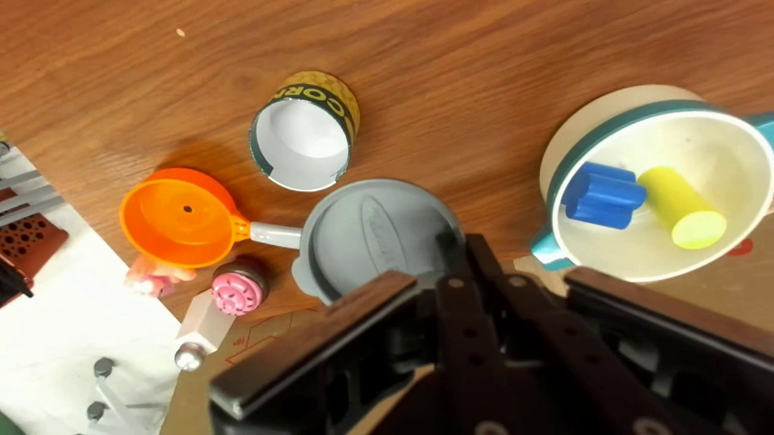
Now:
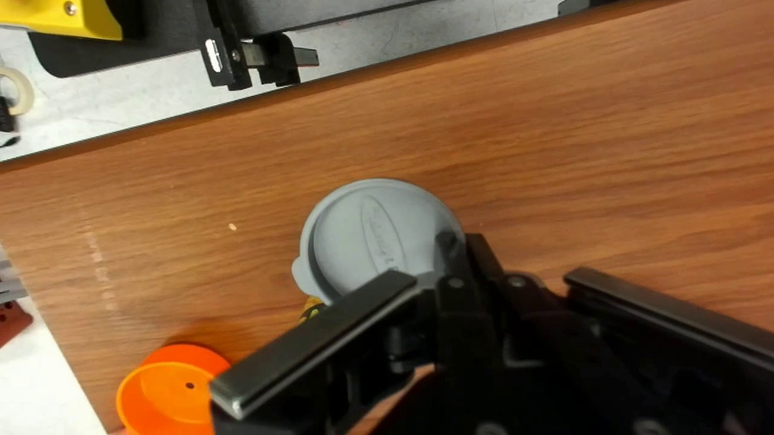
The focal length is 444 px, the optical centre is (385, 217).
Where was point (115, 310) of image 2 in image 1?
[99, 147]
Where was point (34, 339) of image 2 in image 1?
[75, 252]
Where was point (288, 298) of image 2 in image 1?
[254, 102]
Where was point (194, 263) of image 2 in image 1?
[156, 82]
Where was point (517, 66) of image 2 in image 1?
out of view
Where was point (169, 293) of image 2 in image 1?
[142, 119]
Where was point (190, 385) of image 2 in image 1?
[187, 209]
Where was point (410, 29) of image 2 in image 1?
out of view
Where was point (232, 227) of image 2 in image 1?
[180, 33]
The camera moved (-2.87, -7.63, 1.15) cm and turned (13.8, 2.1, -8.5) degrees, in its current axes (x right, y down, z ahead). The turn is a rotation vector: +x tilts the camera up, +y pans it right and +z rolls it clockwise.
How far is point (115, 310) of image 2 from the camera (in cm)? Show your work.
Same point in image 1: (99, 147)
Lens distortion: small
Without the rotation = (99, 147) rotated by (-13.8, -2.1, 8.5) degrees = (87, 211)
Shift in y = 211 - 310 = -99 px
Pixels from centre = 211 - 217 = -6 px
Depth = (focal length * move down - pixels from centre * move ahead) / shift = (444 * (-7.63) - (-6) * 1.15) / (-99) = (-3387.72 - (-6.9)) / (-99) = -3380.82 / (-99) = 34.1 cm
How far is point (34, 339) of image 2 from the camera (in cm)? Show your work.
Same point in image 1: (75, 252)
Lens distortion: small
Without the rotation = (75, 252) rotated by (-13.8, -2.1, 8.5) degrees = (28, 314)
Shift in y = 314 - 339 = -25 px
Pixels from centre = 314 - 217 = 97 px
Depth = (focal length * move down - pixels from centre * move ahead) / shift = (444 * (-7.63) - 97 * 1.15) / (-25) = (-3387.72 - 111.55) / (-25) = -3499.27 / (-25) = 140.0 cm
